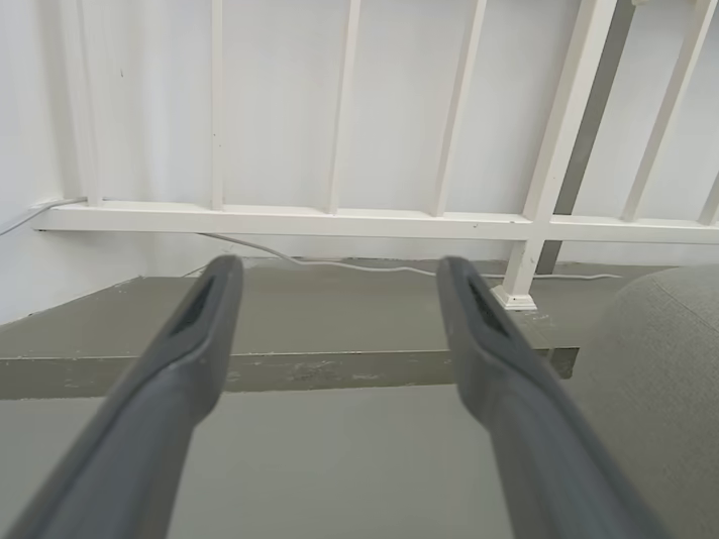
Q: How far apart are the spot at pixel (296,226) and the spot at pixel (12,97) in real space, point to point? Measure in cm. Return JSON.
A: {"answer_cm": 44.2}
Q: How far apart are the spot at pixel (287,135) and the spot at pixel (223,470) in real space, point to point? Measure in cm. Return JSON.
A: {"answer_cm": 62.9}
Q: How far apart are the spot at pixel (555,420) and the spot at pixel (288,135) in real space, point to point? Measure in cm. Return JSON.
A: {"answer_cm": 97.2}
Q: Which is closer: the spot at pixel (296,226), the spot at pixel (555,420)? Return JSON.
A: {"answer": "spot at pixel (555,420)"}
